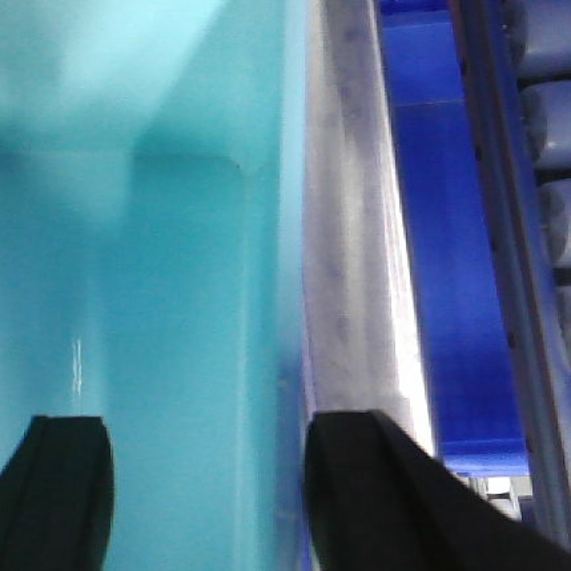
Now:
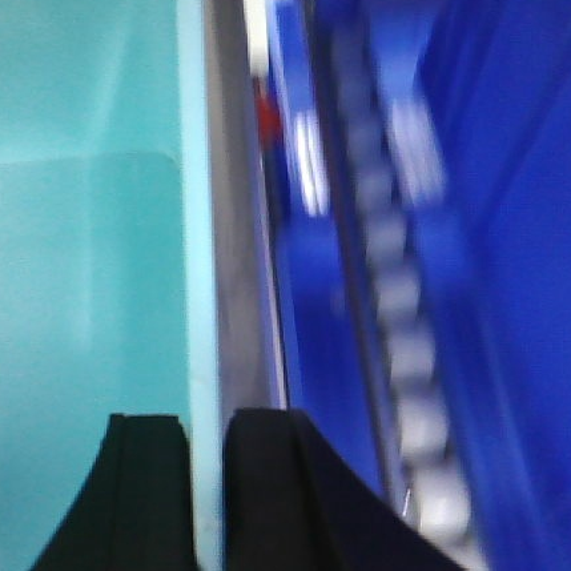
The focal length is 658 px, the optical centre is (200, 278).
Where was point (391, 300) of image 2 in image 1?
[569, 147]
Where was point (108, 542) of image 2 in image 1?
on the gripper
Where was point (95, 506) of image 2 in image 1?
on the gripper
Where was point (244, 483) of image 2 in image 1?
on the gripper
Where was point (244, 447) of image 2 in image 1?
on the gripper
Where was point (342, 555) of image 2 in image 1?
on the gripper
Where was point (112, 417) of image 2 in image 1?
on the gripper
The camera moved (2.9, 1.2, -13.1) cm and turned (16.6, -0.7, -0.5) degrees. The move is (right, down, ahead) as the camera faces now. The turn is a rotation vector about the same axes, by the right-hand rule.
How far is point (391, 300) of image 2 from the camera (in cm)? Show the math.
Same point in image 1: (569, 147)
Lens distortion: small
Without the rotation = (569, 147) rotated by (-16.6, 0.7, 0.5) degrees = (575, 343)
Parallax in x = 575 - 391 = 184 px
Pixels from centre = 575 - 200 = 375 px
Depth = (focal length * move right - pixels from centre * move ahead) / parallax = (658 * 2.9 - 375 * (-13.1)) / 184 = (1908.2 - (-4912.5)) / 184 = 6820.7 / 184 = 37.1 cm
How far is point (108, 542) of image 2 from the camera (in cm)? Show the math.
Same point in image 1: it moves with the camera, so can't triangulate
Estimated depth ~ 8.1 cm
